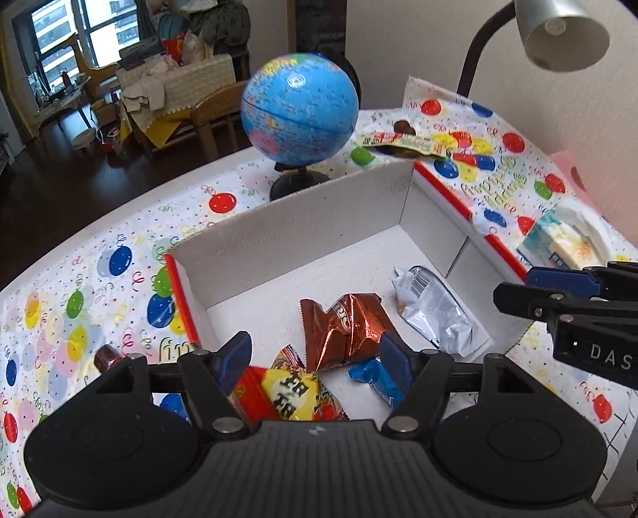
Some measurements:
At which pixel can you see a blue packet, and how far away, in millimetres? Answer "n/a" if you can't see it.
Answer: (373,381), 259 mm
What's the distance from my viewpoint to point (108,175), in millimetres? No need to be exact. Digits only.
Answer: 1738
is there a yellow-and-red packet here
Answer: Yes
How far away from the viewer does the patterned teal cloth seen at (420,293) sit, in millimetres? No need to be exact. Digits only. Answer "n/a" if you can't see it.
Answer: n/a
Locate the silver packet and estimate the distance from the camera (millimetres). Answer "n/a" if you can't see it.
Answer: (435,311), 299 mm
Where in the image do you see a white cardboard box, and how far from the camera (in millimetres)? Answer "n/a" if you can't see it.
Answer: (303,227), 311 mm
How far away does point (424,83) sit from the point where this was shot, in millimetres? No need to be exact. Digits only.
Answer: 484
